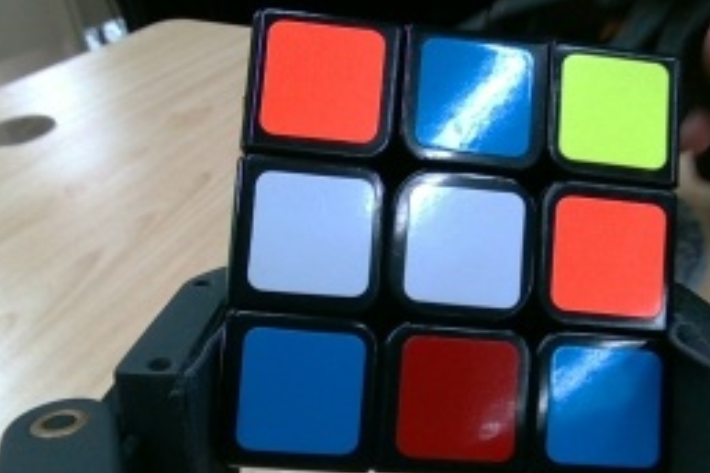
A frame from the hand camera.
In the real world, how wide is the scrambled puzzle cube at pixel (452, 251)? 6 cm
